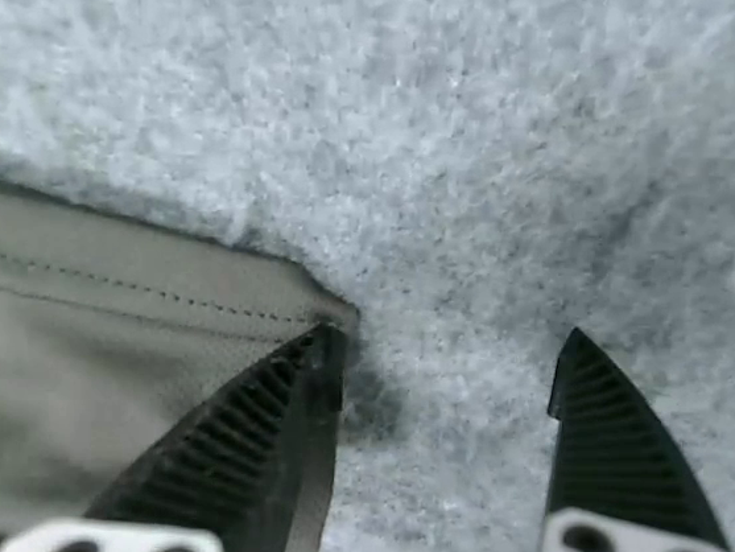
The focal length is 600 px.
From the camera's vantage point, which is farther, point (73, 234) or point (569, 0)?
point (73, 234)

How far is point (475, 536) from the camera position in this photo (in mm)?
155

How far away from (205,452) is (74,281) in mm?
46

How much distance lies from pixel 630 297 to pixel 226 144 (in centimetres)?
8.0

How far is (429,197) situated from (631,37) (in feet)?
0.13

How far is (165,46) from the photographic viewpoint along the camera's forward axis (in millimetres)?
95

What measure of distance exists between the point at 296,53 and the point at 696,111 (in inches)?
2.56

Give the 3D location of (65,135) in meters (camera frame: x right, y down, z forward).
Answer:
(-0.052, -0.024, 0.104)

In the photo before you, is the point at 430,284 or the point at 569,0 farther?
the point at 430,284

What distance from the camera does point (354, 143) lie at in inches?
4.01

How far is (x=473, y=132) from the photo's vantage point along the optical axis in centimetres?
10.0

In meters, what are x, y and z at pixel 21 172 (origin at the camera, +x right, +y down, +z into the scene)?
(-0.062, -0.018, 0.108)

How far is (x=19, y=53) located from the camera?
9.7 cm

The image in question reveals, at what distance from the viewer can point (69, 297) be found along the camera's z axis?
11.7 cm

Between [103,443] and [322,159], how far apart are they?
0.267 ft

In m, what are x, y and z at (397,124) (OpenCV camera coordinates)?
(0.005, -0.025, 0.100)

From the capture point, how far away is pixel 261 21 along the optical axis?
0.09m

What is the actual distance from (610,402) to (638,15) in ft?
0.20

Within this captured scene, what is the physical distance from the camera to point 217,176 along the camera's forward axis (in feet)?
0.35

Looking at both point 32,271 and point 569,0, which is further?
point 32,271

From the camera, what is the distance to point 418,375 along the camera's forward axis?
128mm
